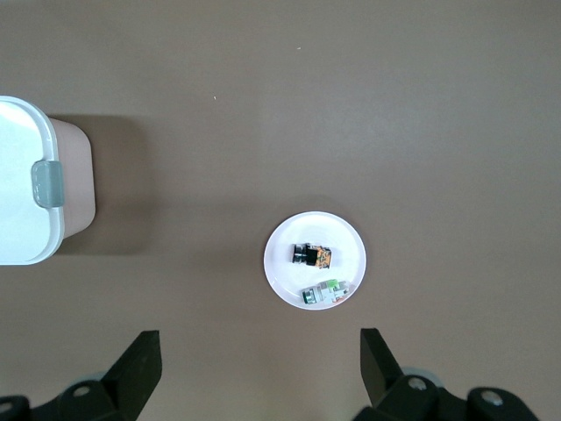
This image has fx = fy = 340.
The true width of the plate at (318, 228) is 18.5 centimeters.
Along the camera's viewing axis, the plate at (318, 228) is 61.6 centimeters out.
